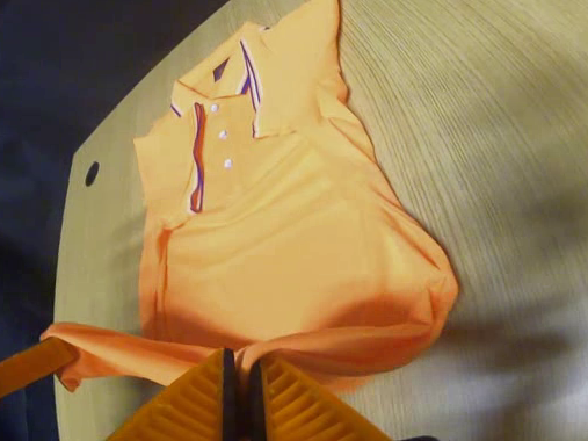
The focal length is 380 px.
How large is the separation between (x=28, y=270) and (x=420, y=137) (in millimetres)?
988

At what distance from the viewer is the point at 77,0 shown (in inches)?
15.14

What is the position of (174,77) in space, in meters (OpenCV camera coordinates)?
(-0.172, -0.243, 0.497)

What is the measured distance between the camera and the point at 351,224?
0.803 feet

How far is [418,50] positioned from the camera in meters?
0.256

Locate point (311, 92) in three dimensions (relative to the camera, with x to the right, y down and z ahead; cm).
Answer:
(1.7, -11.9, 29.1)

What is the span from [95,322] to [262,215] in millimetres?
318

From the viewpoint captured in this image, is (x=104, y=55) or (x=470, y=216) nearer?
(x=470, y=216)

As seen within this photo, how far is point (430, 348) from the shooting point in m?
0.197

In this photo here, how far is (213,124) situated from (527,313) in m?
0.339

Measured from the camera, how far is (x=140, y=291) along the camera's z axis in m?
0.353

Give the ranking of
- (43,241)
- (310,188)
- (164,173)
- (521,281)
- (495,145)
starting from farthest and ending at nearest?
(43,241) > (164,173) > (310,188) > (495,145) > (521,281)

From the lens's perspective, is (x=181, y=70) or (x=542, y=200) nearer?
(x=542, y=200)

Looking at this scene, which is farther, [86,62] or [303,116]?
[86,62]

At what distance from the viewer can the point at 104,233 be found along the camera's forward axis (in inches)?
18.92

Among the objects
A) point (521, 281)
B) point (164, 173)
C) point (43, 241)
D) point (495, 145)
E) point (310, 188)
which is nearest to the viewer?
point (521, 281)

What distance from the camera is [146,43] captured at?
1.685 ft

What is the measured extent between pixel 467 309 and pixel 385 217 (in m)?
0.083

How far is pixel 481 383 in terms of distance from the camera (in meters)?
0.172

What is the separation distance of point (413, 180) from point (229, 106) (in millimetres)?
220

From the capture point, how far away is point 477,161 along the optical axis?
8.35 inches

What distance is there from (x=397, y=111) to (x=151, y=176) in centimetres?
29.9

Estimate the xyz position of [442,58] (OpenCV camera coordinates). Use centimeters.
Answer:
(11.7, -13.3, 24.1)
